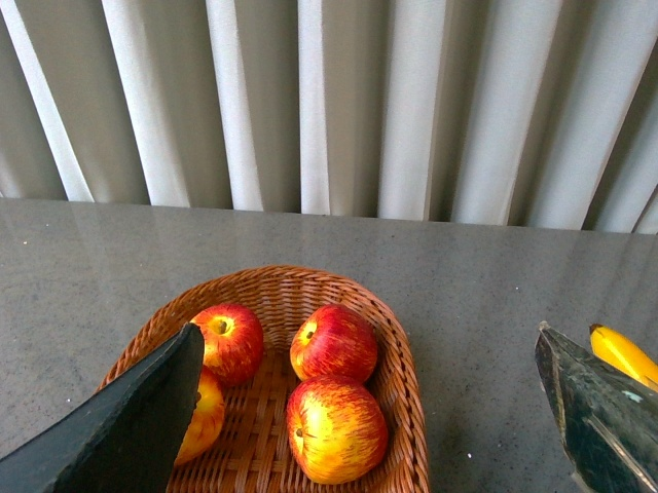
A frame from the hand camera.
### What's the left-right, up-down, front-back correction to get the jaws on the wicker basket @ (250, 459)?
left 6.8 centimeters, down 22.4 centimeters and forward 11.3 centimeters

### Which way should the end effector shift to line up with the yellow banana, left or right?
right

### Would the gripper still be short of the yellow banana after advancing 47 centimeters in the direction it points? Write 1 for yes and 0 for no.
0

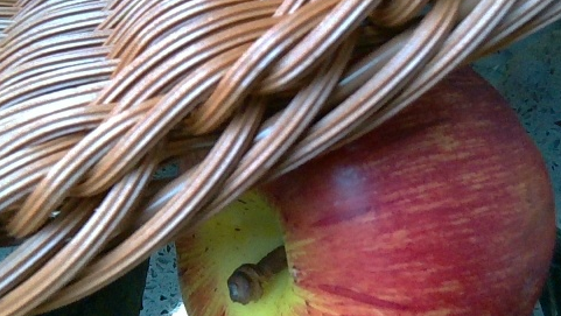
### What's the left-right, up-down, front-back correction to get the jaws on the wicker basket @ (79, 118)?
left 3.4 centimeters, up 4.4 centimeters and back 3.0 centimeters

